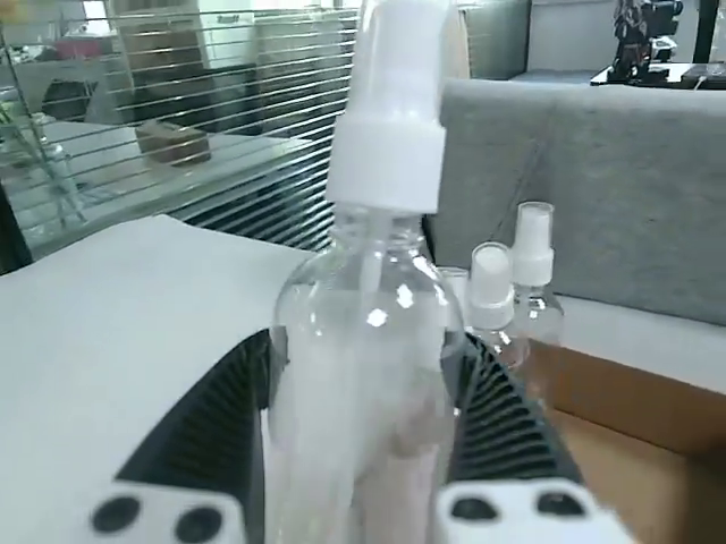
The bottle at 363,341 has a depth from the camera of 4.2 in.
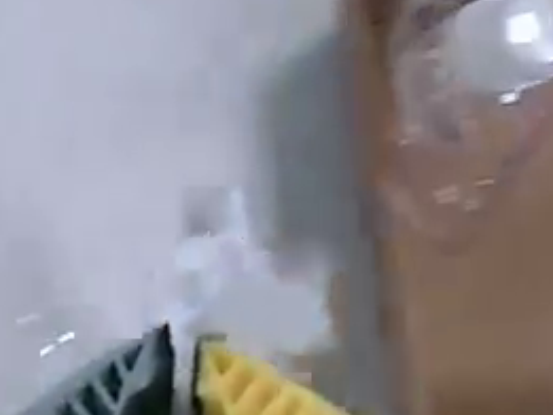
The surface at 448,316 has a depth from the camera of 12.2 in.
